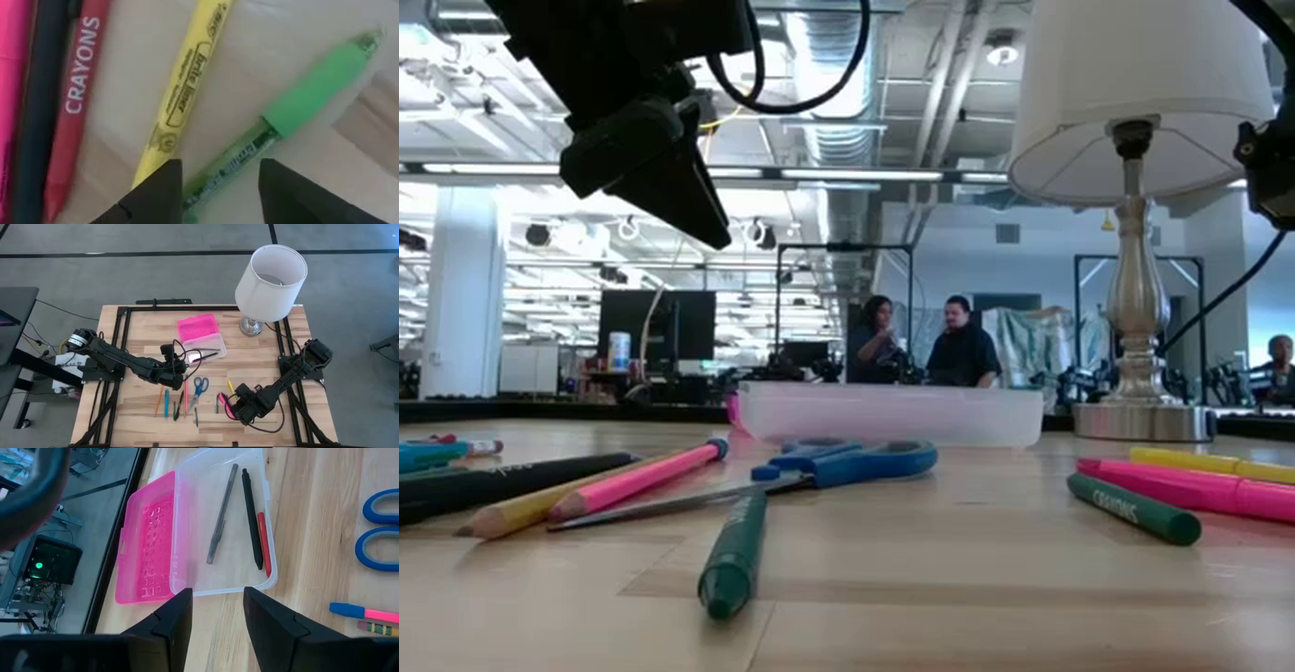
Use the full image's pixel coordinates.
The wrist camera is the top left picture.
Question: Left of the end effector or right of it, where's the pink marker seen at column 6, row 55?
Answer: left

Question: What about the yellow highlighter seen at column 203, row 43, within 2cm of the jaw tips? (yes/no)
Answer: no

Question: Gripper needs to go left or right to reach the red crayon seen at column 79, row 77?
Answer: left

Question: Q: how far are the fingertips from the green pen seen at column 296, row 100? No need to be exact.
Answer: 3cm

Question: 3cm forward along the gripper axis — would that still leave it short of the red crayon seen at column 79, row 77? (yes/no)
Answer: no

